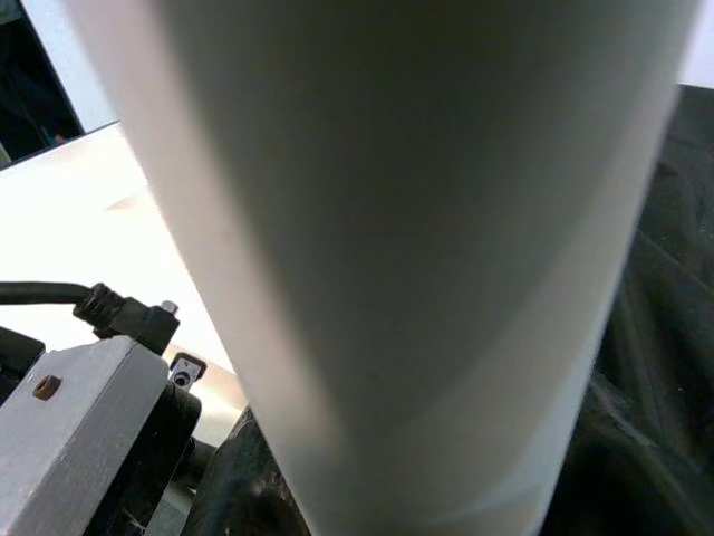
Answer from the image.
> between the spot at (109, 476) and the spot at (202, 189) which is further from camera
The spot at (109, 476).
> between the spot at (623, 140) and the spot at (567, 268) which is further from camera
The spot at (623, 140).
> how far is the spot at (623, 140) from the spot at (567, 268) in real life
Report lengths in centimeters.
4.0 cm.
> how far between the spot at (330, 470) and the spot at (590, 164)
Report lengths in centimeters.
5.1 cm.
